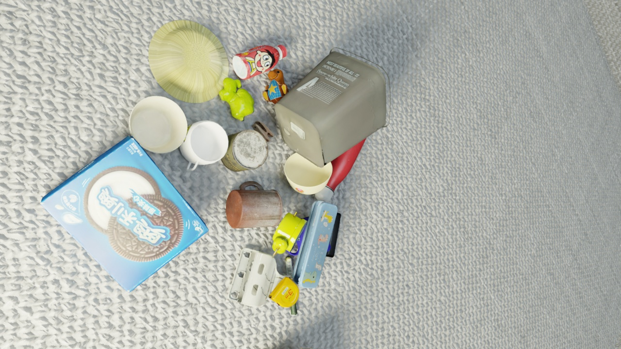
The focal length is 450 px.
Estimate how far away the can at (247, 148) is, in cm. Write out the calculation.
Opposite edges: (222, 158), (266, 158)
Actual span parallel to the image plane ≈ 10.2 cm
Span in the image = 266 - 222 = 44 px
Depth = focal length * actual span / span in the image = 450 * 10.2 / 44 = 104.3 cm
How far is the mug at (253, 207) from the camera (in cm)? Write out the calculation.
Opposite edges: (225, 204), (282, 204)
Actual span parallel to the image plane ≈ 13.1 cm
Span in the image = 282 - 225 = 57 px
Depth = focal length * actual span / span in the image = 450 * 13.1 / 57 = 103.4 cm
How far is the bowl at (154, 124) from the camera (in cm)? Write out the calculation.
Opposite edges: (128, 123), (187, 123)
Actual span parallel to the image plane ≈ 12.1 cm
Span in the image = 187 - 128 = 59 px
Depth = focal length * actual span / span in the image = 450 * 12.1 / 59 = 92.3 cm
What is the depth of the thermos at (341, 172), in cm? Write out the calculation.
Opposite edges: (365, 139), (327, 201)
Actual span parallel to the image plane ≈ 19.4 cm
Span in the image = sqrt((365 - 327)^2 + (201 - 139)^2) = 73 px
Depth = focal length * actual span / span in the image = 450 * 19.4 / 73 = 119.6 cm
